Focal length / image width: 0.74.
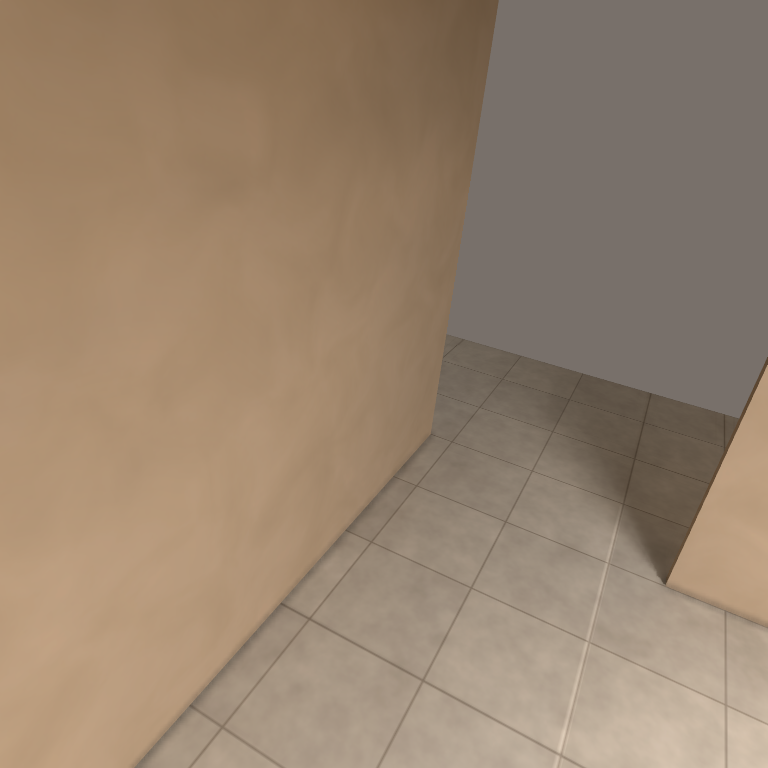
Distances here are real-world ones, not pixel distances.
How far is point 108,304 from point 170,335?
19.3 cm

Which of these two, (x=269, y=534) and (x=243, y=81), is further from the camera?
(x=269, y=534)

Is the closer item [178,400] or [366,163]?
[178,400]

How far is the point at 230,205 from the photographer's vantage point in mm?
1385

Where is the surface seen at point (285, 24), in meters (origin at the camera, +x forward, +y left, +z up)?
(1.367, 0.235, 0.856)

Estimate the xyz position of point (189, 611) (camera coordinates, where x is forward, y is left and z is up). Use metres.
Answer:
(1.754, 0.595, -0.696)

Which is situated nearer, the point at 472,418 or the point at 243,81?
the point at 243,81

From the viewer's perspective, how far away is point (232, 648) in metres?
2.07

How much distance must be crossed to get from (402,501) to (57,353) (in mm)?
2086

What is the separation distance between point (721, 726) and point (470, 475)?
152.8 centimetres

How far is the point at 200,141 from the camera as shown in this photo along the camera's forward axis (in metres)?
1.25

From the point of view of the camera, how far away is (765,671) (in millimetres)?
2247

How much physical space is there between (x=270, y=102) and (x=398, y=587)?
1.90 meters

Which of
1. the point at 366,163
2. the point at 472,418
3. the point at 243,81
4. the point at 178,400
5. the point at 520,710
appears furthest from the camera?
the point at 472,418

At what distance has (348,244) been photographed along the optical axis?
1941mm

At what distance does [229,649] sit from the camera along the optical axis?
2.05 metres

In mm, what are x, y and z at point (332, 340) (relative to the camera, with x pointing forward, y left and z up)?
(2044, 183, 155)

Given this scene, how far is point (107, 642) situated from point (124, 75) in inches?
51.69

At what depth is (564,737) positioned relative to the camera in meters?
1.95

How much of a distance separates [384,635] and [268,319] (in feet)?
4.39

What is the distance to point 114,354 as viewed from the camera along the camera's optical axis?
1.21 m

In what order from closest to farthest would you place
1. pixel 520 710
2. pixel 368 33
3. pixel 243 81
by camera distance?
pixel 243 81 → pixel 368 33 → pixel 520 710

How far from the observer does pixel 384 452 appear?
2876 mm
